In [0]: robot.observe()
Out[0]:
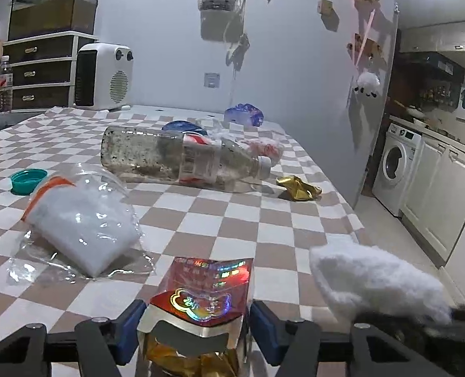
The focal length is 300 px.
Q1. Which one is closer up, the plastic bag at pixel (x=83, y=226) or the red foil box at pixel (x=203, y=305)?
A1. The red foil box.

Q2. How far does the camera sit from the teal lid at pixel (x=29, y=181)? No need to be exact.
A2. 314 mm.

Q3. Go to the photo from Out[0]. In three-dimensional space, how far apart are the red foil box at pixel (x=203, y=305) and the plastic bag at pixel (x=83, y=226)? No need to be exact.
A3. 135 mm.

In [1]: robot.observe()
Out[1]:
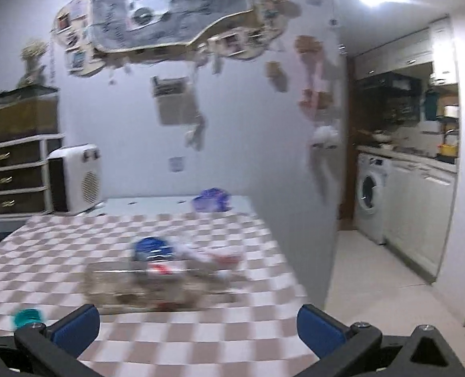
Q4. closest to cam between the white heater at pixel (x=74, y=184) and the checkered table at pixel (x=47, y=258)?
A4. The checkered table.

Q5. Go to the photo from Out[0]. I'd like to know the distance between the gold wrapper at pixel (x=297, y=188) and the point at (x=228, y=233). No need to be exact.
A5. 161 mm.

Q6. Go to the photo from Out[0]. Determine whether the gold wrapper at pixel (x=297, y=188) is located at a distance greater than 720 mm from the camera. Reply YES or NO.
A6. NO.

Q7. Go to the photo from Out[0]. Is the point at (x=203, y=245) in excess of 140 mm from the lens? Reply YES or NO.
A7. YES.

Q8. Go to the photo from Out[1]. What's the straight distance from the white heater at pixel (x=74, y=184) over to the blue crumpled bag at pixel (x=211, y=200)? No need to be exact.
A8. 436 mm.

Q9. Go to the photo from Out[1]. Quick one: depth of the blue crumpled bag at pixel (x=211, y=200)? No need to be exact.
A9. 906 mm.

